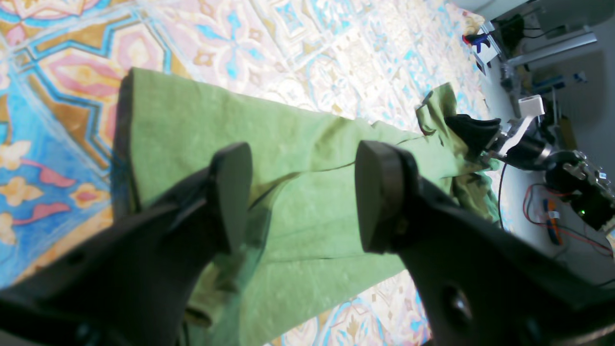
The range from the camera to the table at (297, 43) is 27.0 centimetres.
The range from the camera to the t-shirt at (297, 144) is 23.4 centimetres.
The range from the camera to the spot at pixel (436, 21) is 65.4 centimetres.
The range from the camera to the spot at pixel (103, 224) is 13.3 centimetres.
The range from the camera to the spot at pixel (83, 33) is 14.6 centimetres.
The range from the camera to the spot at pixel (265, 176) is 20.7 centimetres.
